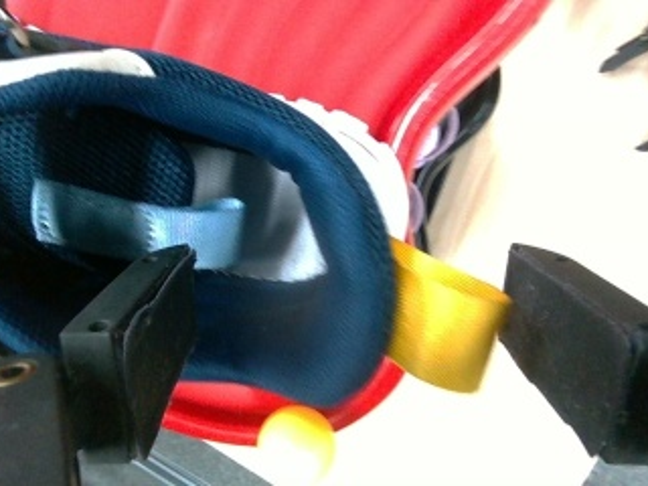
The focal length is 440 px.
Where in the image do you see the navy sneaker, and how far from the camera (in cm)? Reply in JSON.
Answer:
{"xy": [179, 203], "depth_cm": 12.1}

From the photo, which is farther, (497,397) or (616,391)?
(497,397)

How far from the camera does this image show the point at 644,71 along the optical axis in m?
0.429

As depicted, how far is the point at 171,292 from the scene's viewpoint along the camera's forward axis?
0.268 ft

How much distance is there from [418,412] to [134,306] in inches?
19.27

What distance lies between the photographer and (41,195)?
0.359 ft

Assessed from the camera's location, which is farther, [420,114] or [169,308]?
[420,114]

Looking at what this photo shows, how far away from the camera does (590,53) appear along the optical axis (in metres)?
0.438

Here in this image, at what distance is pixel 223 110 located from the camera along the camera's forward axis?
0.329 feet

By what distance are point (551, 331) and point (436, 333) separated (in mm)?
21

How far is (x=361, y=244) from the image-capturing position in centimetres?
10.4

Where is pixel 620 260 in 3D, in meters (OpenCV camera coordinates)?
(0.293, 0.017, 0.445)

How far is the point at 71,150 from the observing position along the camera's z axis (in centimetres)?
10.8

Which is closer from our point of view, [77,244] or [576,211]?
[77,244]

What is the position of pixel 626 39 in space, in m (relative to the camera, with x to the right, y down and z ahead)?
(0.289, -0.195, 0.431)

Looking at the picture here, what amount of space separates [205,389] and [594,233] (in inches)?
16.54

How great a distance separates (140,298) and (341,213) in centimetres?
4.9

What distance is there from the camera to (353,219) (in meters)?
0.103
